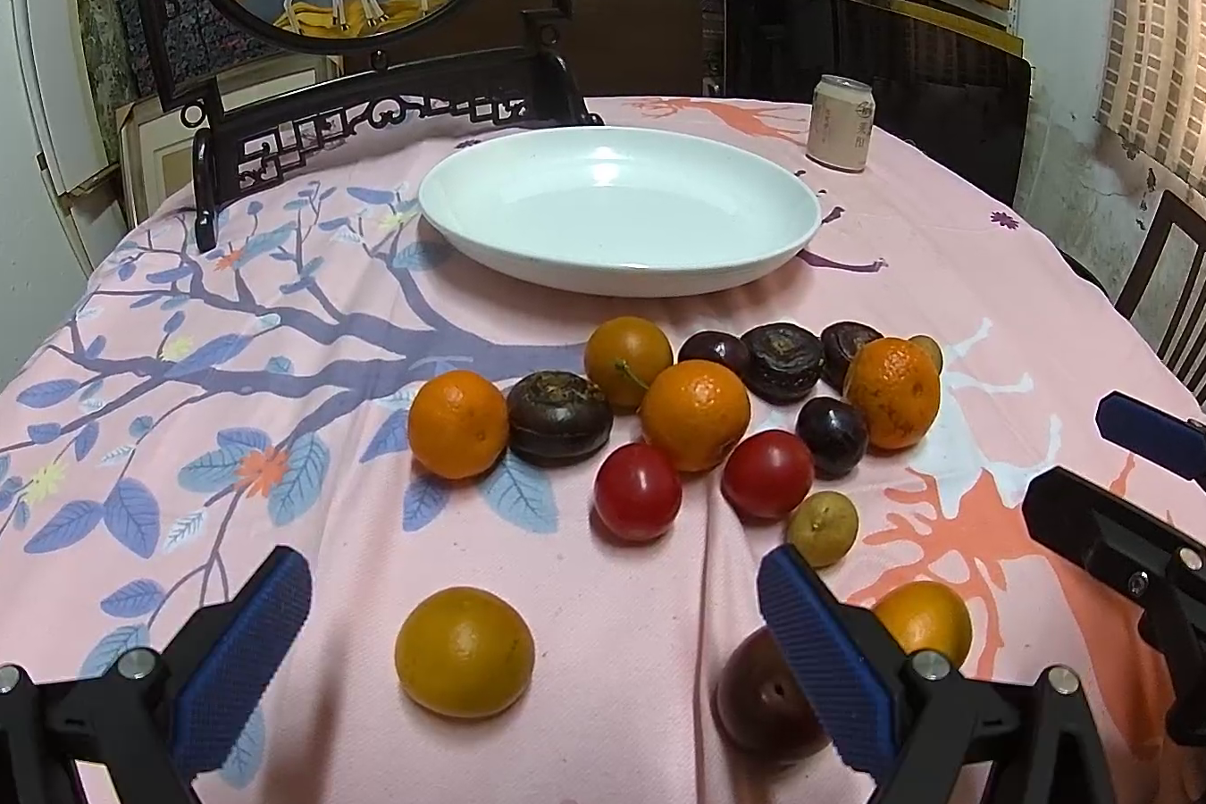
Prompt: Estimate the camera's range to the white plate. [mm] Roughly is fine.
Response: 361 mm.

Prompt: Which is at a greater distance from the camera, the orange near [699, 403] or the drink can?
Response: The drink can.

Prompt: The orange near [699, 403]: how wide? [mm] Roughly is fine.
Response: 36 mm.

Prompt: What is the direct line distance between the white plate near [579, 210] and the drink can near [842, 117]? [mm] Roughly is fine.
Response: 302 mm.

